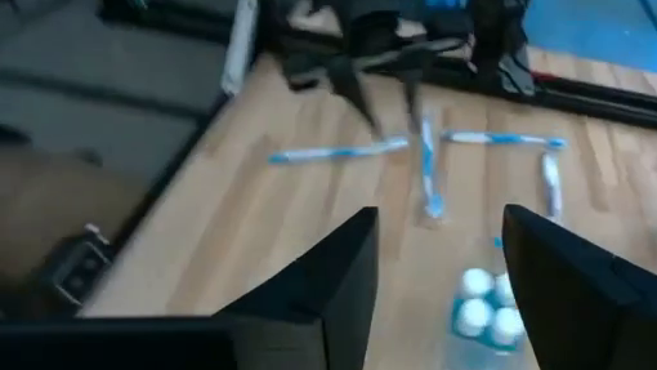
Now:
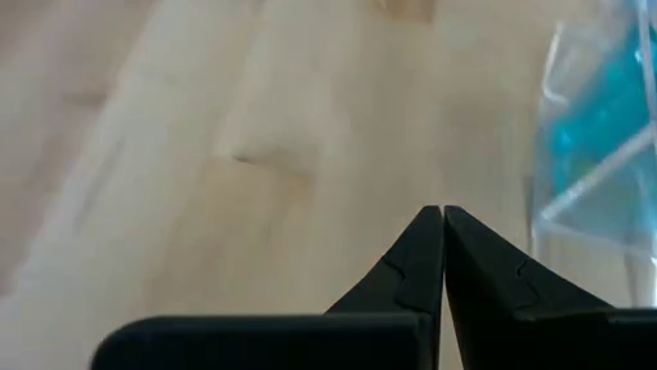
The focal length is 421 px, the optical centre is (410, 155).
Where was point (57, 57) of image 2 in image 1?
[230, 280]
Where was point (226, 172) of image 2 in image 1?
hidden
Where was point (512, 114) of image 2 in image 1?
[429, 309]
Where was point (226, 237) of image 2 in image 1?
hidden
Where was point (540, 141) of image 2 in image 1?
[441, 324]
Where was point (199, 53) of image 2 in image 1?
hidden
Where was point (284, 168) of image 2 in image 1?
hidden
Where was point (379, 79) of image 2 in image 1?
hidden
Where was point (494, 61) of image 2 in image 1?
[424, 279]
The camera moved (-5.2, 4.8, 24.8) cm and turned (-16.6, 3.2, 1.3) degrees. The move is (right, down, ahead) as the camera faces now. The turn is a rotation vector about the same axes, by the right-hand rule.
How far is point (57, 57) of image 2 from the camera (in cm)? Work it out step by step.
Same point in image 1: (230, 280)
Lens distortion: small
Corrected for the turn = (230, 280) rotated by (16.6, -3.2, -1.3) degrees = (211, 160)
Disparity in x = 211 - 57 = 154 px
Pixels from centre = 211 - 410 = -199 px
Depth = (focal length × move right - pixels from centre × move ahead) / disparity = (421 × (-5.2) - (-199) × 24.8) / 154 = (-2189.2 - (-4935.2)) / 154 = 2746 / 154 = 17.8 cm
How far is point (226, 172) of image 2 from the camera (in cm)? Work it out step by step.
Same point in image 1: hidden, so can't triangulate
Estimated depth ≈ 16.5 cm
